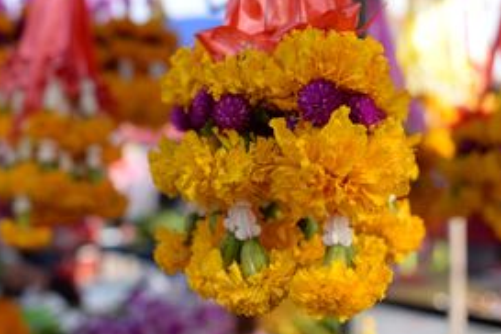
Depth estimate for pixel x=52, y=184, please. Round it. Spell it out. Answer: Sixty-five centimetres
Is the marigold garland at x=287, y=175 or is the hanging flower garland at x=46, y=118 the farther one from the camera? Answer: The hanging flower garland
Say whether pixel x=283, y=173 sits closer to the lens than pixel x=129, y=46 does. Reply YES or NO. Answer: YES
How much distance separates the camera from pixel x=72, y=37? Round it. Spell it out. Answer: Seventy-four centimetres
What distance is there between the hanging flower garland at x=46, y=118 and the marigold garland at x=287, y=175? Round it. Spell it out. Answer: Thirty-three centimetres
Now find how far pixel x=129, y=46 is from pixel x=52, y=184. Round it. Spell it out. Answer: Twenty-three centimetres
